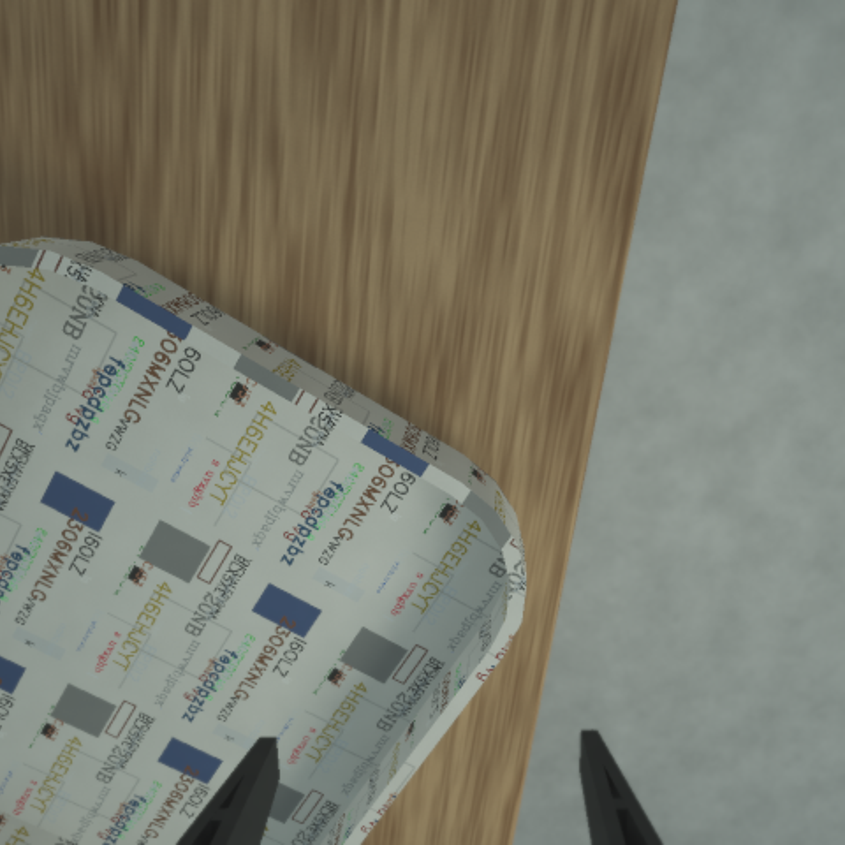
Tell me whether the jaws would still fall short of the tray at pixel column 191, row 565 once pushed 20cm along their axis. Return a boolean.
False
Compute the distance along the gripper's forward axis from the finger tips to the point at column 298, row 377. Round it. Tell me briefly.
Around 11cm to go.
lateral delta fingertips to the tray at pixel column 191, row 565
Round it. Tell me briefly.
Maybe 10cm left.
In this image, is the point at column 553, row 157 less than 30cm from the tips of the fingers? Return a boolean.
True
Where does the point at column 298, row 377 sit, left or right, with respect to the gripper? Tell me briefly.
Easy: left.
